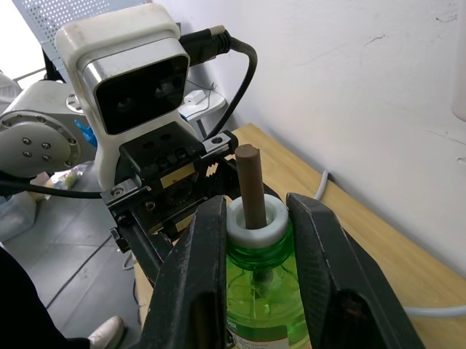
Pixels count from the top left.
End to end, the brown wick spans about 2.7 centimetres.
In camera coordinates, the brown wick has a depth of 8.3 centimetres.
